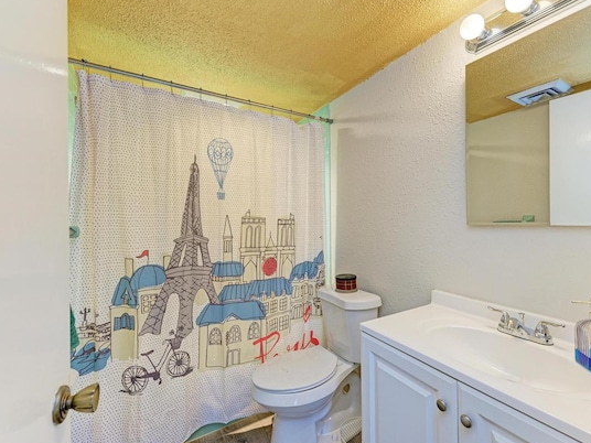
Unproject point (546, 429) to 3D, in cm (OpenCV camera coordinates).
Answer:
(55, 45, 56)

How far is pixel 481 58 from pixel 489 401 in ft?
4.14

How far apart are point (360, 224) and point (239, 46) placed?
123 centimetres

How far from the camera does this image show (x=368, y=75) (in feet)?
5.48

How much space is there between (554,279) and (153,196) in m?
1.79

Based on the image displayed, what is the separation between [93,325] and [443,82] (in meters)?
2.03

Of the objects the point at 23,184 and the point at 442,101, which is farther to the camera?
the point at 442,101

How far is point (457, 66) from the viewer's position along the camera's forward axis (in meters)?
1.19

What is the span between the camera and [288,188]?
6.19 ft

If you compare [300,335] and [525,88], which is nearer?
[525,88]

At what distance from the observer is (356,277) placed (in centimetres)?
177

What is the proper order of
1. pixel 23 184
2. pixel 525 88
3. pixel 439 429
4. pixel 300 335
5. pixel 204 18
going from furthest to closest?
pixel 300 335 → pixel 204 18 → pixel 525 88 → pixel 439 429 → pixel 23 184

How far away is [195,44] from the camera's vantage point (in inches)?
56.2

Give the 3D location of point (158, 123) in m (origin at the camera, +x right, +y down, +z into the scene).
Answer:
(-0.72, -0.52, 1.50)

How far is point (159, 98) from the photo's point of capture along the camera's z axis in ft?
4.94

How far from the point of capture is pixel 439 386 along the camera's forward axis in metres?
0.78

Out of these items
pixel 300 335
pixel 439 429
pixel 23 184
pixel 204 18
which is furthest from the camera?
pixel 300 335

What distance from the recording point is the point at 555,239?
2.91ft

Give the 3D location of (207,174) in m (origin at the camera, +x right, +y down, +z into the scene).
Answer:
(-0.50, -0.28, 1.63)

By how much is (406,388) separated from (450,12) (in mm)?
1534

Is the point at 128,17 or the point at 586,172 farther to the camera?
the point at 128,17

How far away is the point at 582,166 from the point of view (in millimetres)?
816

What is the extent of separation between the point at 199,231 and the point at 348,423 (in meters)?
1.39
